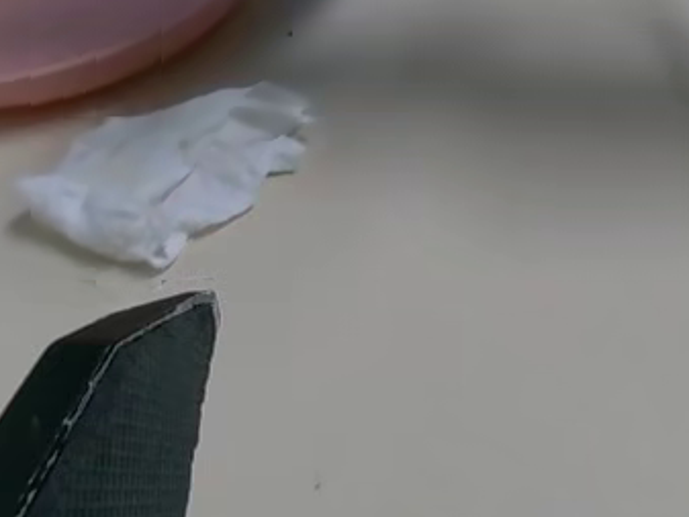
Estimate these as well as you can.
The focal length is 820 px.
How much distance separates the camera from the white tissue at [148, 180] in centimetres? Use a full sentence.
Along the camera's viewing axis, the white tissue at [148, 180] is 28.3 cm out.
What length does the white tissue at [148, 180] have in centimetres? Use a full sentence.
In the real world, the longest dimension of the white tissue at [148, 180] is about 9.6 cm.
